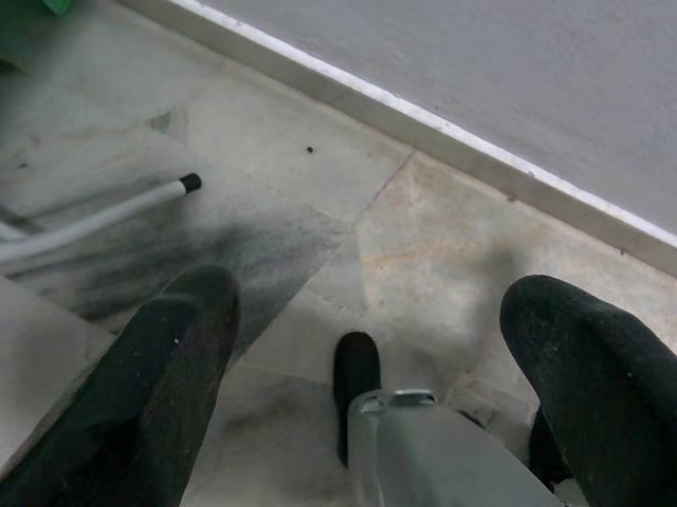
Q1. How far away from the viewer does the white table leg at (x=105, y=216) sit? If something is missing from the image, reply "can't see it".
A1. Maybe 57.2 centimeters.

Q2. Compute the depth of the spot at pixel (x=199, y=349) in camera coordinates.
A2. 7.3 centimeters or so.

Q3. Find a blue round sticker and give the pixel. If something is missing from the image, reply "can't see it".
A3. can't see it

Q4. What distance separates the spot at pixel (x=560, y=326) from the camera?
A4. The spot at pixel (x=560, y=326) sits about 8.0 centimeters away.

